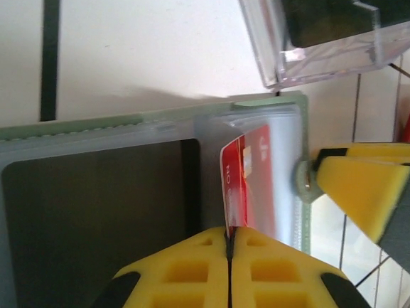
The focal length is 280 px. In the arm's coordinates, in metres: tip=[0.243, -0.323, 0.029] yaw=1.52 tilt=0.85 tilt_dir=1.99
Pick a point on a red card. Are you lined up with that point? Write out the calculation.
Red card: at (248, 180)
Where the gripper would land if it went straight down: (194, 224)
Error right in the image ≈ 0.022 m
Error up in the image ≈ 0.015 m
Image right, in the arm's axes = (cos(yaw), sin(yaw)) = (cos(1.52), sin(1.52)) = (0.051, 0.999)
Image up, in the arm's axes = (-sin(yaw), cos(yaw)) = (-0.999, 0.051)
Move = error right * image right + error up * image up = 0.022 * (0.051, 0.999) + 0.015 * (-0.999, 0.051) = (-0.014, 0.023) m
New position = tip + move = (0.243, -0.323) + (-0.014, 0.023) = (0.229, -0.300) m
Distance to move = sqrt((-0.014)^2 + 0.023^2) = 0.027 m
Lined up (within 0.02 m)? 0.027 >= 0.02, so no
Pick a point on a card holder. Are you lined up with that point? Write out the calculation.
Card holder: at (142, 122)
Where the gripper would land if it went straight down: (194, 224)
Error right in the image ≈ -0.018 m
Error up in the image ≈ 0.040 m
Image right, in the arm's axes = (cos(yaw), sin(yaw)) = (cos(1.52), sin(1.52)) = (0.051, 0.999)
Image up, in the arm's axes = (-sin(yaw), cos(yaw)) = (-0.999, 0.051)
Move = error right * image right + error up * image up = -0.018 * (0.051, 0.999) + 0.040 * (-0.999, 0.051) = (-0.041, -0.016) m
New position = tip + move = (0.243, -0.323) + (-0.041, -0.016) = (0.202, -0.339) m
Distance to move = sqrt((-0.041)^2 + (-0.016)^2) = 0.044 m
Lined up (within 0.02 m)? 0.044 >= 0.02, so no
